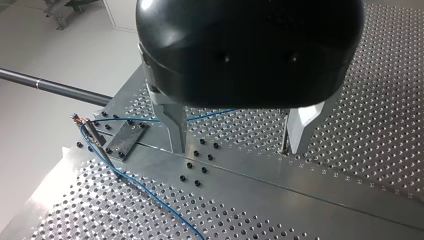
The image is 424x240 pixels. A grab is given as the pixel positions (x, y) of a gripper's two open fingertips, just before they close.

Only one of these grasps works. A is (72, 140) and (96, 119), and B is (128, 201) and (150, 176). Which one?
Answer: A

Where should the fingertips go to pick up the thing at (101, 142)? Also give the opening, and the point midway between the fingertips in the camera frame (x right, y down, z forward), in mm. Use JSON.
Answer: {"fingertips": [[75, 144], [104, 119]], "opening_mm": 58, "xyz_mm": [-195, 4, 474]}

